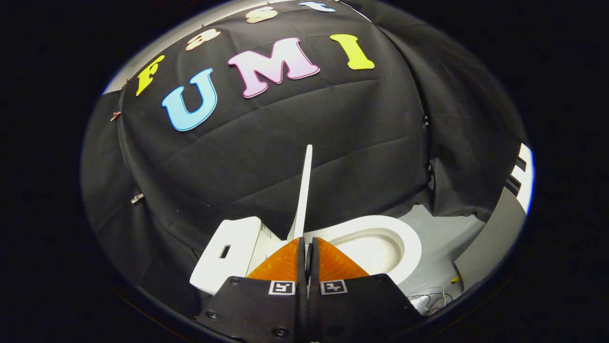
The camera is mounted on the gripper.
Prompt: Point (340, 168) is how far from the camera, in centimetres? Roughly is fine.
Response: Roughly 76 cm.

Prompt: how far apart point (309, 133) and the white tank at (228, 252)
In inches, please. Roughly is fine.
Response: 24 in

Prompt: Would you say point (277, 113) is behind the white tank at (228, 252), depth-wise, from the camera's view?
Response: Yes.

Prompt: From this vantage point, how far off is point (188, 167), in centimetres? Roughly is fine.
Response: Around 61 cm.

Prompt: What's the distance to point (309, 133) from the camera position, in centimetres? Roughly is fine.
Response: It's roughly 67 cm from the lens.

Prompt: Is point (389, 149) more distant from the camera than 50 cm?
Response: Yes.

